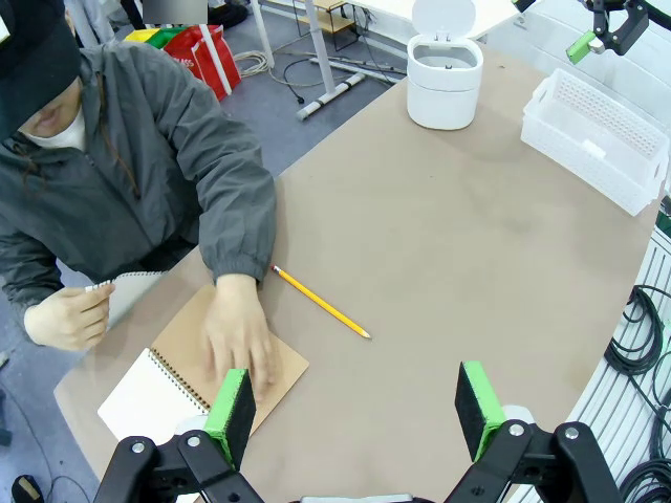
**farther from camera: the spot at pixel (149,186) than the spot at pixel (491,70)? Reply YES or NO.**
NO

**Does the spot at pixel (304,238) lie beyond 0.3 m of the camera? Reply YES or NO.**
YES

**How far does the spot at pixel (621,141) lie from the point of view of this shot?**
Approximately 0.606 m.

**the camera and the spot at pixel (532,180) more than 0.3 m apart? Reply YES or NO.**
YES

**Tell me the distance from the viewpoint to the spot at pixel (475,56).**
Approximately 0.576 m.

